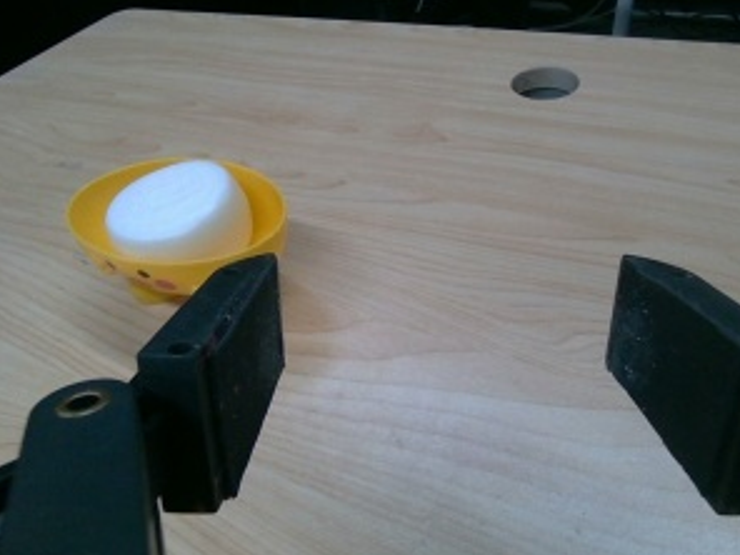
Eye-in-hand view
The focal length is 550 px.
> How wide does the white soap bar measure? Reply in plain English.
About 6.3 cm across.
